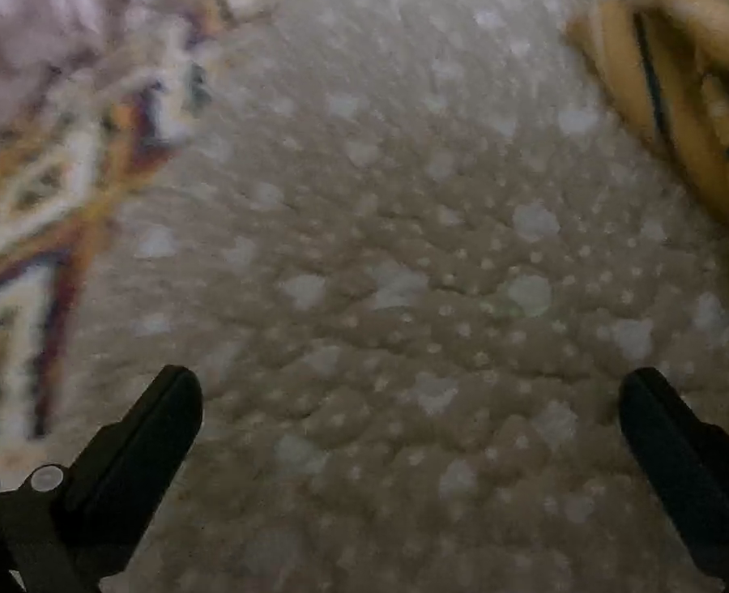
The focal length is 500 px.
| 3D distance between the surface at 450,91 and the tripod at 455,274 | Can't see any tripod. |
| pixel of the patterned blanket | 10,251 |
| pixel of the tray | Not visible. |
